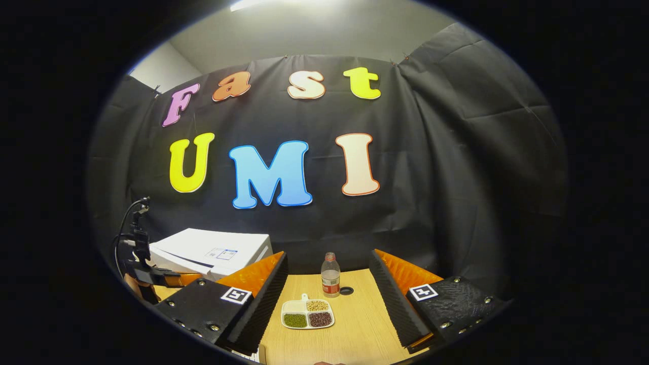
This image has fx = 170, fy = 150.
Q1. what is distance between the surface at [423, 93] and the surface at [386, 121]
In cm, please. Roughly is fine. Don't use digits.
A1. Thirty centimetres.

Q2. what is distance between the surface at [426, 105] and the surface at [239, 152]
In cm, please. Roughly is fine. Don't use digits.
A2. Ninety-two centimetres.

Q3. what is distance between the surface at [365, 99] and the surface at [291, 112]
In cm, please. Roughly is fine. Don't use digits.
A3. Thirty-seven centimetres.

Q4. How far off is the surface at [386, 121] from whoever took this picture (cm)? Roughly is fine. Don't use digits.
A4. Sixty-eight centimetres.

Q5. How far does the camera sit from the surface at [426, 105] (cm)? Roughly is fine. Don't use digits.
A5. Fifty-nine centimetres.

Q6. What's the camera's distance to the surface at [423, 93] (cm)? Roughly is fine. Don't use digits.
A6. Fifty-eight centimetres.

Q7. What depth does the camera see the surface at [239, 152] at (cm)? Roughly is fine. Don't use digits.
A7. Sixty-one centimetres.

